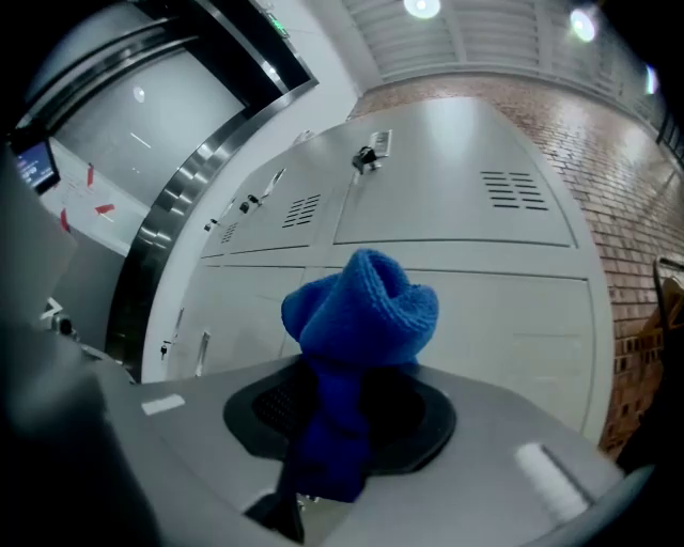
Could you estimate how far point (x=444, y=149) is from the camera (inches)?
7.0 in.
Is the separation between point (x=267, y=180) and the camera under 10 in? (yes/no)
no
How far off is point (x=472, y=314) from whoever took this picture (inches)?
I'd estimate 3.9 in.
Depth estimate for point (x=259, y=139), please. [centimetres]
Its depth is about 71.6 cm.
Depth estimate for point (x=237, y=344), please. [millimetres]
201 mm from the camera.
